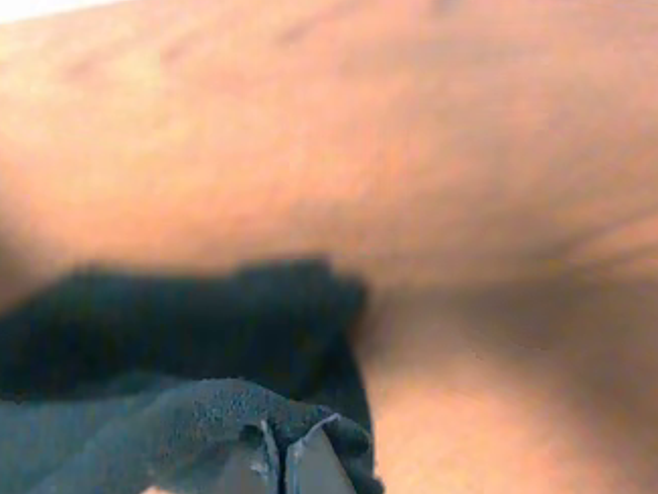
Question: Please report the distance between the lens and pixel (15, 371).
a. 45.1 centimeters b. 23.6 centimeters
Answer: a

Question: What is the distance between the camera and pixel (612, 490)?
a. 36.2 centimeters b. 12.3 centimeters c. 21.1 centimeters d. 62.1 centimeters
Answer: a

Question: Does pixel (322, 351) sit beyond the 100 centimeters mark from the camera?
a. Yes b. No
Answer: b

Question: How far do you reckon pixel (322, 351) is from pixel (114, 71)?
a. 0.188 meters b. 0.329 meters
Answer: b

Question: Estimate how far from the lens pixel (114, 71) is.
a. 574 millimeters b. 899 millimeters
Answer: a

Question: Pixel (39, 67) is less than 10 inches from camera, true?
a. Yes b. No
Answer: b

